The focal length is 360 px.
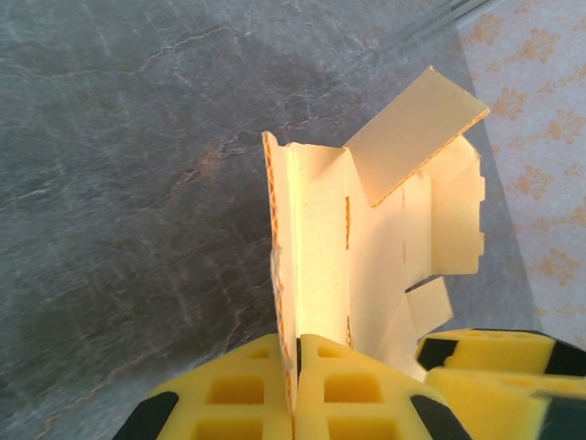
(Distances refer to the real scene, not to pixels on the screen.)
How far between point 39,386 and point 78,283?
0.105ft

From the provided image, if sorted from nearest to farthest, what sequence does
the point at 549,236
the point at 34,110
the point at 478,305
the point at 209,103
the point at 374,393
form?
the point at 374,393, the point at 34,110, the point at 209,103, the point at 478,305, the point at 549,236

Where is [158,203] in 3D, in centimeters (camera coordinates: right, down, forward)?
(-5.4, -0.7, 14.9)

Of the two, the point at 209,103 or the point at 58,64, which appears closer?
the point at 58,64

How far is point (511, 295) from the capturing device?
47.4 cm

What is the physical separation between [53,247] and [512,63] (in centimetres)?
72.7

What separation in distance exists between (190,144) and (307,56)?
0.435 ft

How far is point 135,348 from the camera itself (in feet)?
0.42

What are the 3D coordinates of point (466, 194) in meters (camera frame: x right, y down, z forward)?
(0.135, -0.020, 0.273)

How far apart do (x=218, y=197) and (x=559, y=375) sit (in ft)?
0.59

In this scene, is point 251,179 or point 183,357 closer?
point 183,357

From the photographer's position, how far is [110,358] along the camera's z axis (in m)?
0.12

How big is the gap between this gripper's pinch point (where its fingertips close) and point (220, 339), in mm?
71

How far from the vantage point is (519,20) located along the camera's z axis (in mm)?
601

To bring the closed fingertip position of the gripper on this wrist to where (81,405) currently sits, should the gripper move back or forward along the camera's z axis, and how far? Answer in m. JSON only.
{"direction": "forward", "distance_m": 0.021}

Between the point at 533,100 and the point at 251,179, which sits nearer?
the point at 251,179

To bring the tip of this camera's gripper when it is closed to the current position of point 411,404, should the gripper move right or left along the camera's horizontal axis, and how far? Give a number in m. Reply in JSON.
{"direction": "right", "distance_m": 0.019}

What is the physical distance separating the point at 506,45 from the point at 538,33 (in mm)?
45

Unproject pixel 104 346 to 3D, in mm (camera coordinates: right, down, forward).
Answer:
(-63, 43, 123)

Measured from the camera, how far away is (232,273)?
0.17m

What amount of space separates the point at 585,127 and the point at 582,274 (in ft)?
0.73

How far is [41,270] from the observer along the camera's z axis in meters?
0.12

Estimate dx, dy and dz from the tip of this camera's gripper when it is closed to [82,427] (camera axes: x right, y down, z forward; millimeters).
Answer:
(-66, 31, 20)

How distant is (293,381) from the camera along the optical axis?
0.07 m

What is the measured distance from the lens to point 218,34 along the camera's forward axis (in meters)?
0.20

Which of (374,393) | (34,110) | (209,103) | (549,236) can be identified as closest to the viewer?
(374,393)

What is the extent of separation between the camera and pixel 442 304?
0.29 meters
